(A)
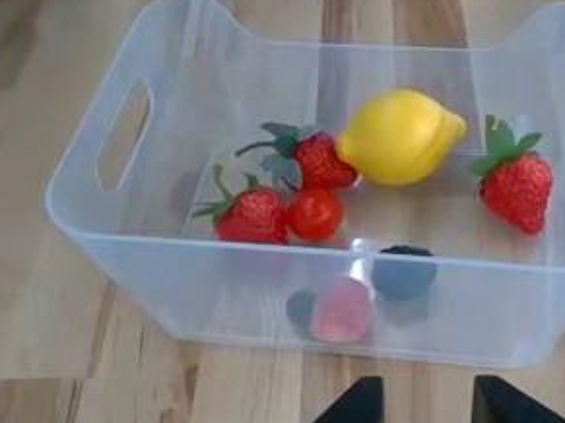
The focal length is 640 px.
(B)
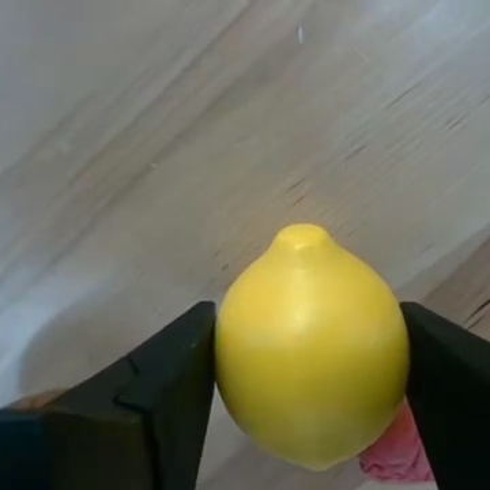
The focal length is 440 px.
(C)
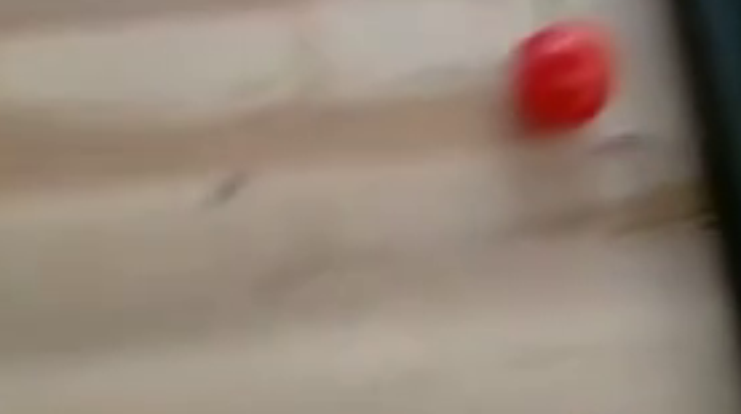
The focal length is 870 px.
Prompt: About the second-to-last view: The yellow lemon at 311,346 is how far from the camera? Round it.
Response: Approximately 8 centimetres.

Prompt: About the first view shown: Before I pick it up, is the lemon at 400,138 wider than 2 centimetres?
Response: Yes

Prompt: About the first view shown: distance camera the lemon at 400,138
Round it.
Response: 28 centimetres from the camera.

